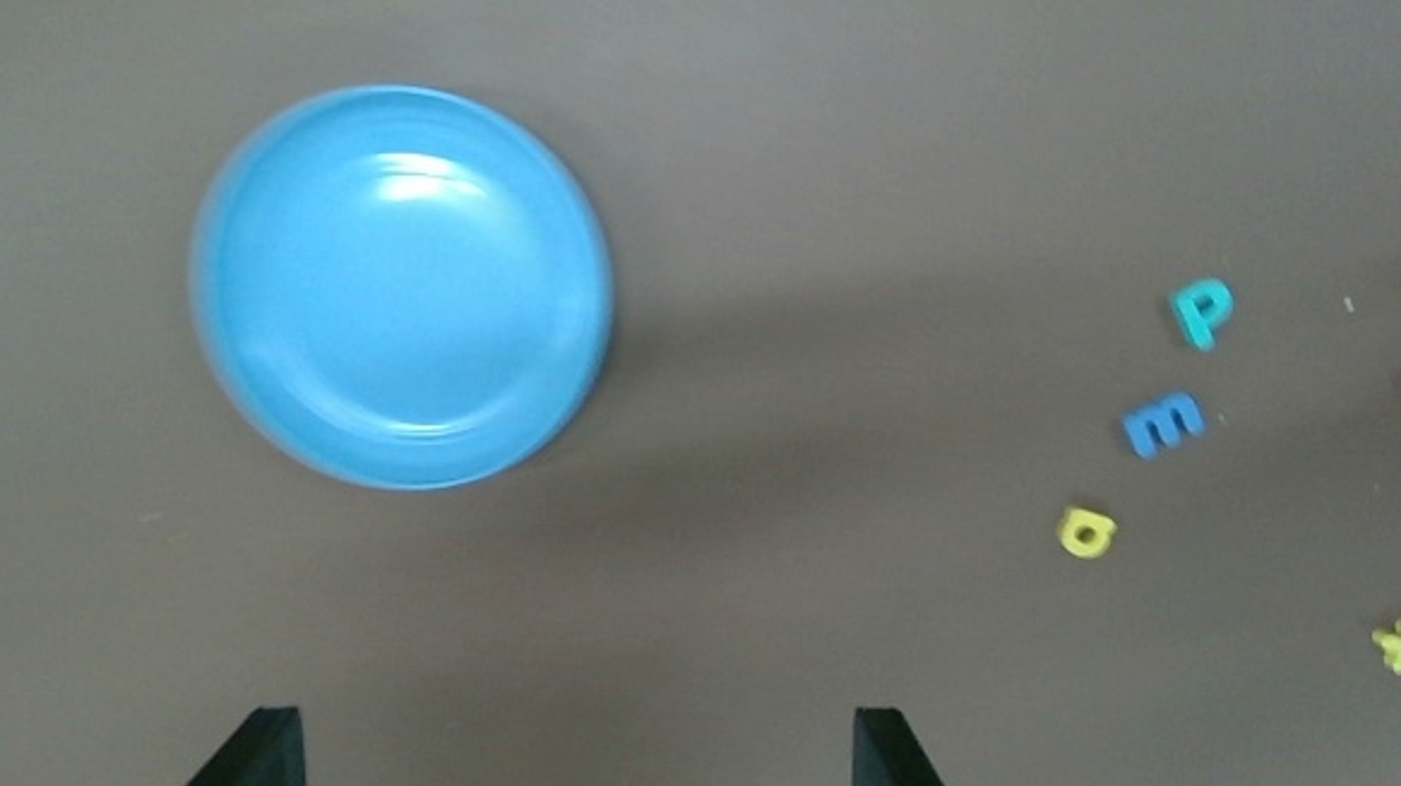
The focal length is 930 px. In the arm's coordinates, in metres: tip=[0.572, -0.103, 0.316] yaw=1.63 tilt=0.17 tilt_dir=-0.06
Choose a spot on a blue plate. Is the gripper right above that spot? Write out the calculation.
Blue plate: pixel (402, 287)
Spot straight below the gripper: (630, 335)
Offset right in the image ≈ -0.114 m
Offset up in the image ≈ 0.029 m
Image right, in the arm's axes = (cos(yaw), sin(yaw)) = (cos(1.63), sin(1.63)) = (-0.059, 0.998)
Image up, in the arm's axes = (-sin(yaw), cos(yaw)) = (-0.998, -0.059)
Move = offset right × image right + offset up × image up = -0.114 × (-0.059, 0.998) + 0.029 × (-0.998, -0.059) = (-0.022, -0.115) m
Goal = tip + move = (0.572, -0.103) + (-0.022, -0.115) = (0.550, -0.218) m
Length of the move = √((-0.022)² + (-0.115)²) = 0.117 m
Lined up (within 0.02 m)? 0.117 ≥ 0.02, so no
